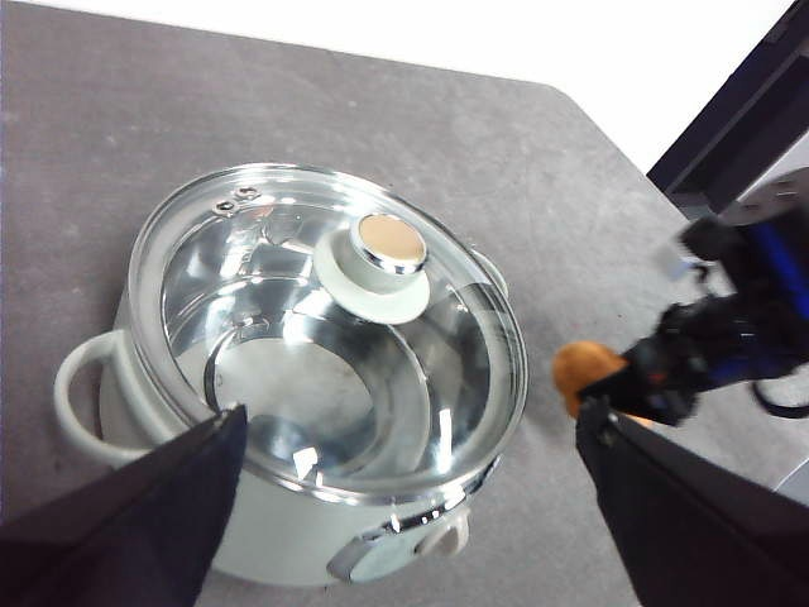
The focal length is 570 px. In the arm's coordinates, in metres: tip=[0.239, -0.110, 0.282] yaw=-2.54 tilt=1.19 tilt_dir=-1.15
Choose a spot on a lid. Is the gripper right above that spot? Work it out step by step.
Lid: at (330, 329)
Where the gripper would land: below the picture
Offset right in the picture: about 0.025 m
Offset up in the picture: about 0.225 m
Picture right, in the arm's axes = (cos(yaw), sin(yaw)) = (cos(-2.54), sin(-2.54)) = (-0.824, -0.566)
Picture up, in the arm's axes = (-sin(yaw), cos(yaw)) = (0.566, -0.824)
Move = offset right * picture right + offset up * picture up = 0.025 * (-0.824, -0.566) + 0.225 * (0.566, -0.824) = (0.107, -0.200) m
Goal = tip + move = (0.239, -0.110) + (0.107, -0.200) = (0.346, -0.310) m
Distance to move = sqrt(0.107^2 + (-0.200)^2) = 0.227 m
Lined up (within 0.02 m)? 0.227 >= 0.02, so no
